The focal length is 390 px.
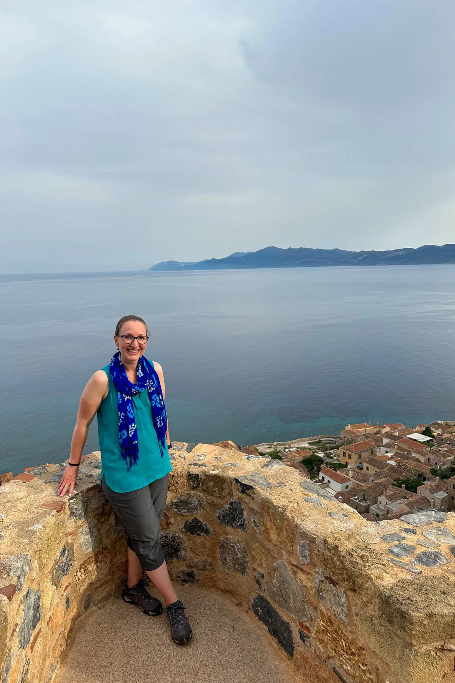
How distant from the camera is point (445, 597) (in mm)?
1693

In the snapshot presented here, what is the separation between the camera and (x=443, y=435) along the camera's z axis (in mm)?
25922

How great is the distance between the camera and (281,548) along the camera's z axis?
7.79 ft

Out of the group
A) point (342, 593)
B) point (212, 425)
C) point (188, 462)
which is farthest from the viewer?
point (212, 425)

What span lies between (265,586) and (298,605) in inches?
13.5

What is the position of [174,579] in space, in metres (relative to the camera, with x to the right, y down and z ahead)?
(-0.41, 1.86, 3.05)

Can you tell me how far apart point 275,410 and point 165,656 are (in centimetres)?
2912

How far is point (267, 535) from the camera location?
2500 mm

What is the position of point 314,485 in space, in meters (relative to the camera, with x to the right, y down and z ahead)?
(0.64, 1.05, 2.86)

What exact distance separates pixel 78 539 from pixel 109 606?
2.28 ft

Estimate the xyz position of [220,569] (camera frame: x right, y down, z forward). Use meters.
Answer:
(-0.05, 1.69, 2.89)

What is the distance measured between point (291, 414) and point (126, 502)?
29.3 meters

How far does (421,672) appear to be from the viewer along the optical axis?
1.61 meters

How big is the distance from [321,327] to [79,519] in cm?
5518

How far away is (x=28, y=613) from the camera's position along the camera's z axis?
1.94 meters

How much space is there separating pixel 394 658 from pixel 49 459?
2493 centimetres

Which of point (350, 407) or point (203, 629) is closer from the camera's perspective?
point (203, 629)

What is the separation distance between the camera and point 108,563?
2777mm

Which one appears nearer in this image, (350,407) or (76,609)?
(76,609)

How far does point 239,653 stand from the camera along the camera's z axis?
2.47m

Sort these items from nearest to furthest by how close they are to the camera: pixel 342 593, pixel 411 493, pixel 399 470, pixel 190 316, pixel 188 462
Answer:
pixel 342 593 < pixel 188 462 < pixel 411 493 < pixel 399 470 < pixel 190 316

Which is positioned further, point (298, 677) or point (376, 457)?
point (376, 457)

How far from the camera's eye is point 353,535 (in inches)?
83.7
